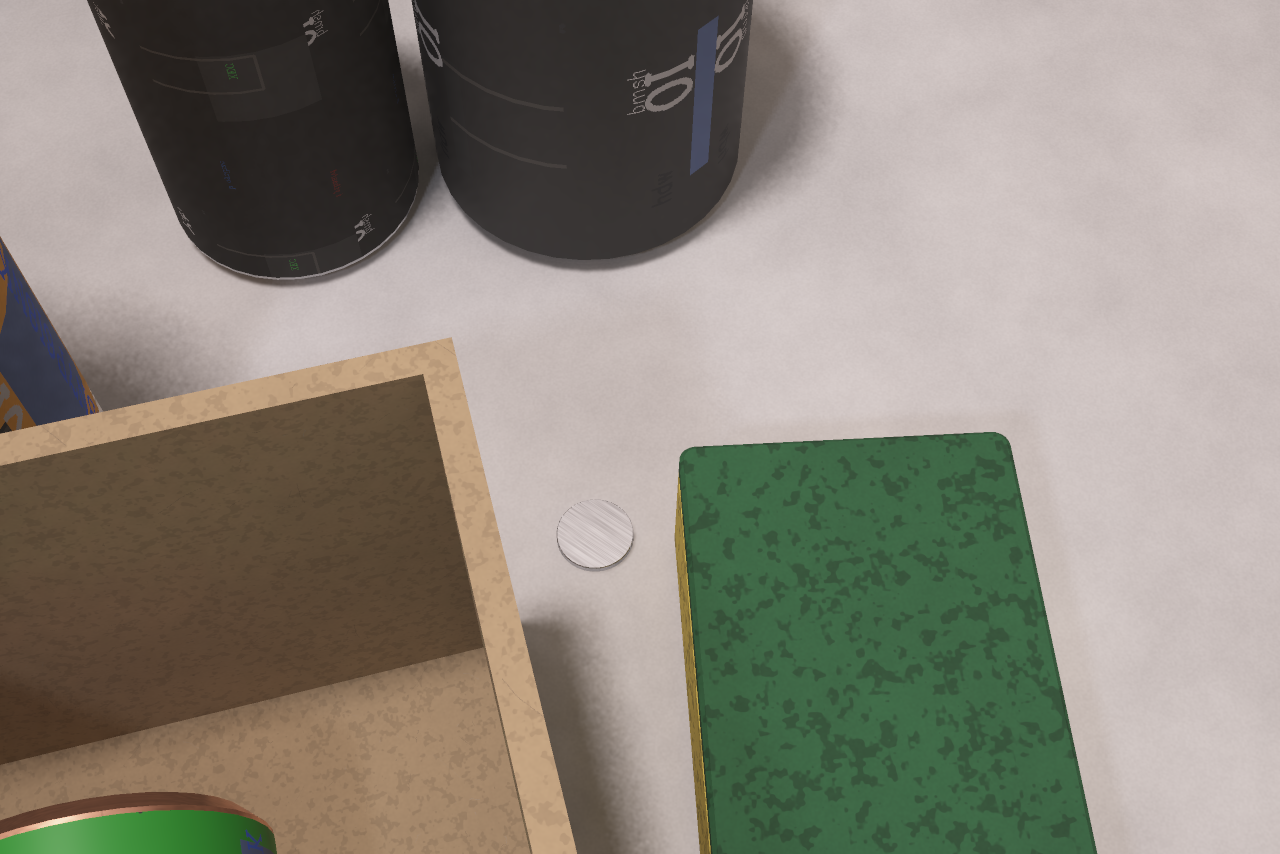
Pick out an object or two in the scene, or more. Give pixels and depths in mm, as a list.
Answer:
- coin (595, 535): 358 mm

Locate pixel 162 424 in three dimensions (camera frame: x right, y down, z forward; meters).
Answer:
(-0.075, 0.000, 0.236)

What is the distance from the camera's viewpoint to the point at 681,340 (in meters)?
0.388

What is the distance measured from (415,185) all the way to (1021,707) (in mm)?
211

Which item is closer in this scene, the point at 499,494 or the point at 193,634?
the point at 193,634

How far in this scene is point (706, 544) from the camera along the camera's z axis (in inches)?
12.36

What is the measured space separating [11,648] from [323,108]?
5.44 inches

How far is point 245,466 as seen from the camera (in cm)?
25.1

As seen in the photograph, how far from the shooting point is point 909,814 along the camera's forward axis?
11.25 inches

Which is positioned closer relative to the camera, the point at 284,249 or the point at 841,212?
the point at 284,249

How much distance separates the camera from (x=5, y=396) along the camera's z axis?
0.898 feet

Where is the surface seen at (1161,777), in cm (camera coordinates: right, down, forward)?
(11.5, 7.7, 33.1)

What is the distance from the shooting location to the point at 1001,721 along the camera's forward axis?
11.62 inches

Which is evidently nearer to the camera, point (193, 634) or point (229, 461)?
point (229, 461)

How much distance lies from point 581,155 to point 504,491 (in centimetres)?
8.3

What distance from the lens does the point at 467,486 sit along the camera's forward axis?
0.757 feet

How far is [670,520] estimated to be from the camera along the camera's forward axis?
362 millimetres

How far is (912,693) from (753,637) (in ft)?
0.109
